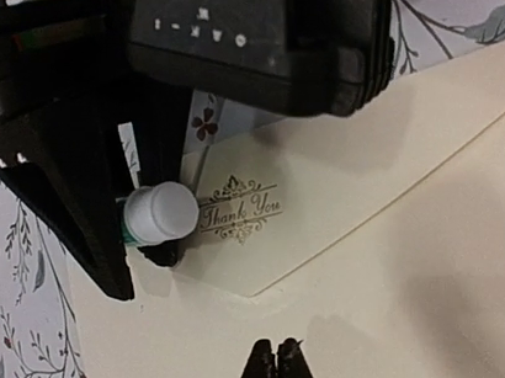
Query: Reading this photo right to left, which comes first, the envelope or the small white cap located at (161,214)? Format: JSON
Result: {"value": "the envelope"}
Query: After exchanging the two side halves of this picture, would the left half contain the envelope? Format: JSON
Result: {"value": "yes"}
